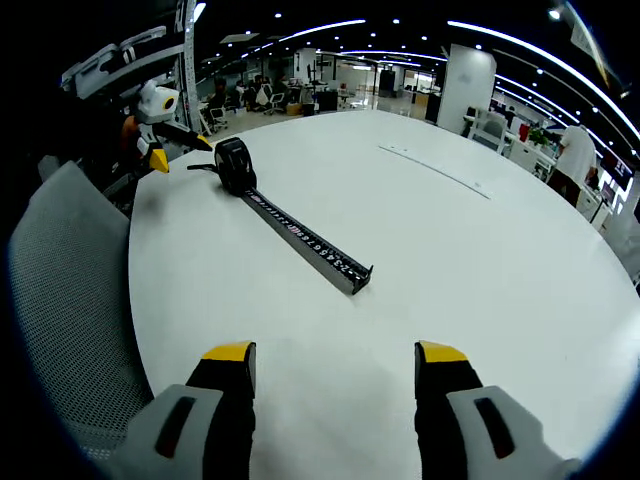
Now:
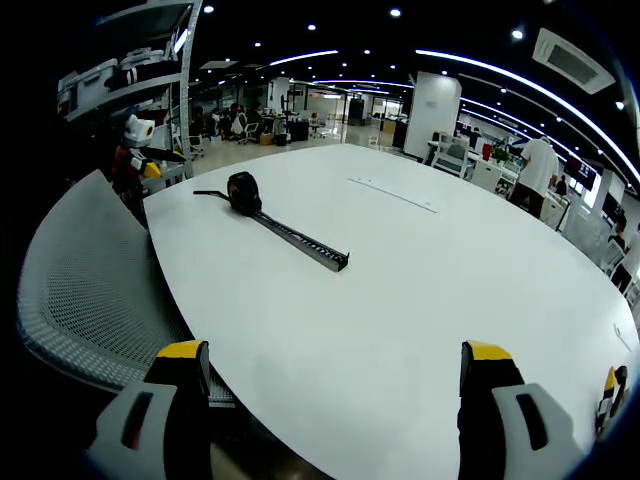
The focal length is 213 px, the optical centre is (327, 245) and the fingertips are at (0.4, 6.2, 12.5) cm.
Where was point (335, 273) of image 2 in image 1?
[349, 296]
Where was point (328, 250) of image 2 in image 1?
[340, 256]
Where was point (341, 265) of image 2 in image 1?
[358, 285]
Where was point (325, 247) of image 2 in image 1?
[335, 251]
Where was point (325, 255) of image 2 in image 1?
[334, 265]
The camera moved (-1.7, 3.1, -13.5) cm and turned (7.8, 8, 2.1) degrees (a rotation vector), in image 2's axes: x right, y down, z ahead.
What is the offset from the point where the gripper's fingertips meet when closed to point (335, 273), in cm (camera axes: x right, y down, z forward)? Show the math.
In image 1: (349, 296)
Lens distortion: small
Corrected for the turn = (349, 296) rotated by (-7.8, -8, -2.1) degrees = (322, 327)
Disparity in y = 327 − 273 = 54 px
Pixels from centre = 327 − 245 = 82 px
Depth = (focal length × move down − pixels from centre × move ahead) ÷ disparity = (213 × 3.1 − 82 × (-13.5)) ÷ 54 = (660.3 − (-1107)) ÷ 54 = 1767.3 ÷ 54 = 32.7 cm
Right of the camera = (x − centre x) × depth ÷ focal length = (335 − 327) × 32.7 ÷ 213 = 1.2 cm
Down from the camera = (y − centre y) × depth ÷ focal length = (273 − 245) × 32.7 ÷ 213 = 4.3 cm
From the fingertips = (right, down, depth) − fingertips = (1.2, 4.3, 32.7) − (0.4, 6.2, 12.5) = (0.8, -1.9, 20.2) cm
Is that point where the fingertips would close? no
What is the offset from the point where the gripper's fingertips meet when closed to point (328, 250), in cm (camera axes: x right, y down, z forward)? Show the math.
In image 1: (340, 256)
Lens distortion: small
Corrected for the turn = (340, 256) rotated by (-7.8, -8, -2.1) degrees = (311, 286)
Disparity in y = 286 − 250 = 36 px
Pixels from centre = 286 − 245 = 41 px
Depth = (focal length × move down − pixels from centre × move ahead) ÷ disparity = (213 × 3.1 − 41 × (-13.5)) ÷ 36 = (660.3 − (-553.5)) ÷ 36 = 1213.8 ÷ 36 = 33.7 cm
Right of the camera = (x − centre x) × depth ÷ focal length = (328 − 327) × 33.7 ÷ 213 = 0.2 cm
Down from the camera = (y − centre y) × depth ÷ focal length = (250 − 245) × 33.7 ÷ 213 = 0.8 cm
From the fingertips = (right, down, depth) − fingertips = (0.2, 0.8, 33.7) − (0.4, 6.2, 12.5) = (-0.2, -5.4, 21.2) cm
Is that point where the fingertips would close? no
